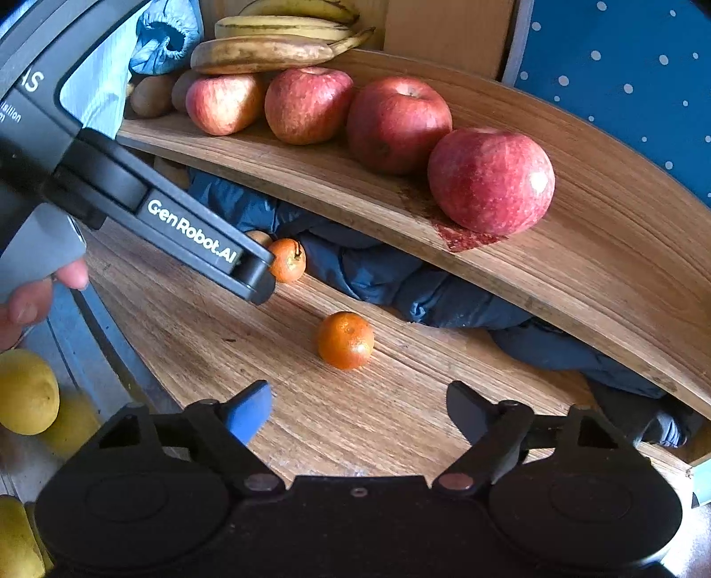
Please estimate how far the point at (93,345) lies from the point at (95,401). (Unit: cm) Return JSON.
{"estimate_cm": 4.4}
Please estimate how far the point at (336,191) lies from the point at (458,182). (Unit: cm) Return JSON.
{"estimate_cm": 7.4}
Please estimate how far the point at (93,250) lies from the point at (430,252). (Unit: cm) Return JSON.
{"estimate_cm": 29.7}
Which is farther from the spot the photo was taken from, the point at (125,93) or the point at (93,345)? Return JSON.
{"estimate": "point at (125,93)"}
